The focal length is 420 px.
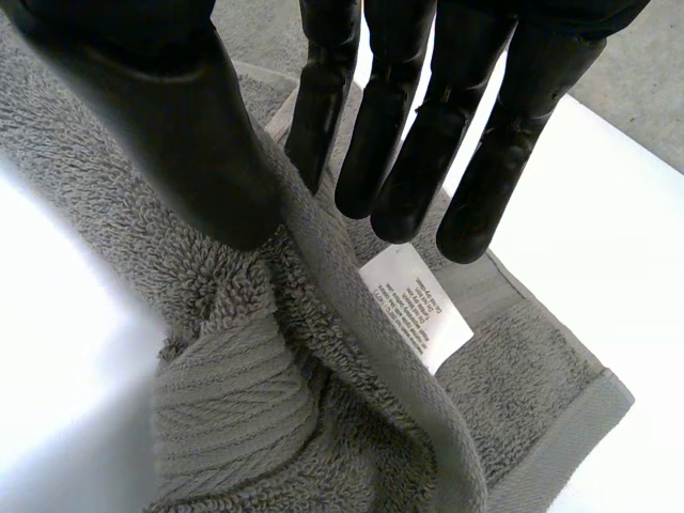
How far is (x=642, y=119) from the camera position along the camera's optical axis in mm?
542

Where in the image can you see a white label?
(416, 305)

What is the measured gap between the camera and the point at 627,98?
0.542 m

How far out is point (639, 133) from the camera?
1.807ft

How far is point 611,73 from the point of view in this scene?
54.1 centimetres

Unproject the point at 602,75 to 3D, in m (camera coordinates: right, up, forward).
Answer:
(0.346, 0.233, 0.546)

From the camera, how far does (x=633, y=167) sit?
471 mm

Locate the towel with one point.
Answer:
[245,428]

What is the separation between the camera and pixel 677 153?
1.765 ft

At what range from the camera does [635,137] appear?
0.555 m

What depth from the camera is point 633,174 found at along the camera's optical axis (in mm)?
455
